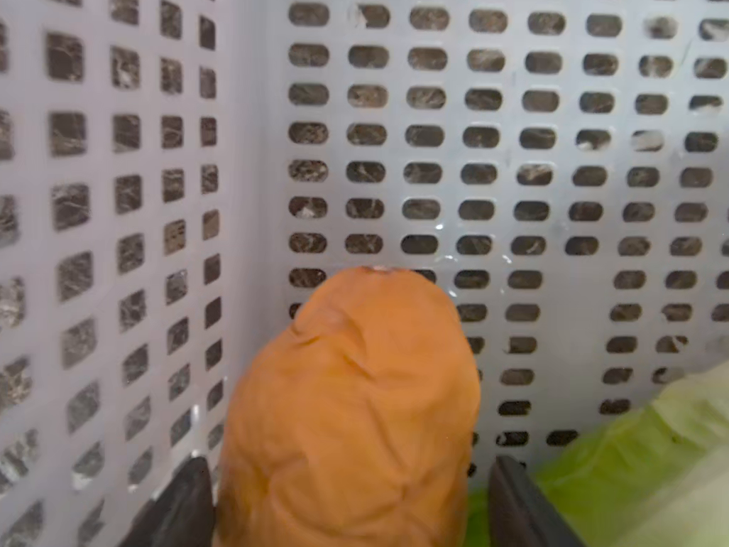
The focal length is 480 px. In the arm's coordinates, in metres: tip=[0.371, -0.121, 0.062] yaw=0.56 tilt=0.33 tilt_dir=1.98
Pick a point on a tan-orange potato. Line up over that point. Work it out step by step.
Tan-orange potato: pixel (348, 412)
Going straight down, the gripper lands at: (343, 486)
Error right in the image: about 0.000 m
Error up in the image: about 0.019 m
Image right, in the arm's axes = (cos(yaw), sin(yaw)) = (cos(0.56), sin(0.56)) = (0.847, 0.531)
Image up, in the arm's axes = (-sin(yaw), cos(yaw)) = (-0.531, 0.847)
Move = error right * image right + error up * image up = 0.000 * (0.847, 0.531) + 0.019 * (-0.531, 0.847) = (-0.010, 0.016) m
New position = tip + move = (0.371, -0.121) + (-0.010, 0.016) = (0.361, -0.105) m
Distance to move = sqrt((-0.010)^2 + 0.016^2) = 0.019 m
Lined up before moving (within 0.02 m)? 0.019 < 0.02, so yes
